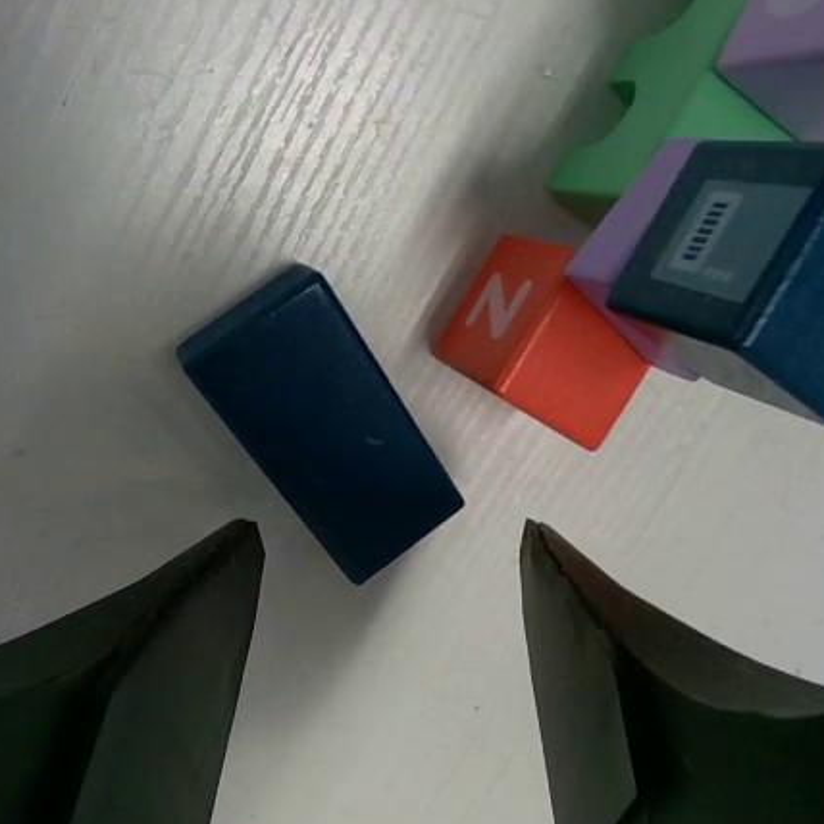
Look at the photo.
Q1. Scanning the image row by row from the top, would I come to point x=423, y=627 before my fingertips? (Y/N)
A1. N

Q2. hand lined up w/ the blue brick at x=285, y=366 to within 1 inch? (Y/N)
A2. N

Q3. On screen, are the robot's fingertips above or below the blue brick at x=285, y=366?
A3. below

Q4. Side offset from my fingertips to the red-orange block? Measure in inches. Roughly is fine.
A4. right by 1

